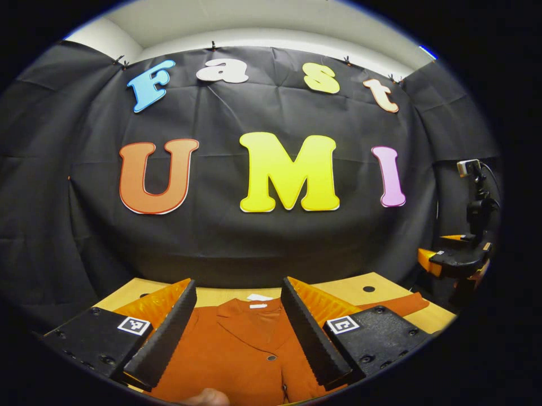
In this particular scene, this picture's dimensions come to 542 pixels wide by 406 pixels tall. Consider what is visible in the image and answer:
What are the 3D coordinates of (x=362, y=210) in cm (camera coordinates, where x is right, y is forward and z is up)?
(35.7, 63.5, -3.1)

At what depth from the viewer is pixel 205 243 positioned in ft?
1.755

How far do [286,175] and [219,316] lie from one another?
0.538m

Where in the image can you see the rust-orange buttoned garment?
(243, 350)

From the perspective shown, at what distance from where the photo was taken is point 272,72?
0.623 m

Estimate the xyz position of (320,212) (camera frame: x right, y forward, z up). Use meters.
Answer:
(0.169, 0.597, -0.035)

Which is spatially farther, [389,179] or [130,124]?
[389,179]

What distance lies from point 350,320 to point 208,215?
1.713 feet

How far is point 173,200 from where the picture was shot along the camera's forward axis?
20.17 inches

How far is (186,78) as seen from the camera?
543mm

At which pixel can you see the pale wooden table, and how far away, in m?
(362,288), 0.593 m

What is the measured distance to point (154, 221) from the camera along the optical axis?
0.499m

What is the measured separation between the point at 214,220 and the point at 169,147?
329mm

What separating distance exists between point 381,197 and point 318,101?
1.713ft

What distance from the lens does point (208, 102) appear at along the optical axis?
1.834 feet

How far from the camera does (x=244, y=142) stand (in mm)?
563

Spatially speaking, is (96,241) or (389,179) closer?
(96,241)

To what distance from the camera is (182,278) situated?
0.560m
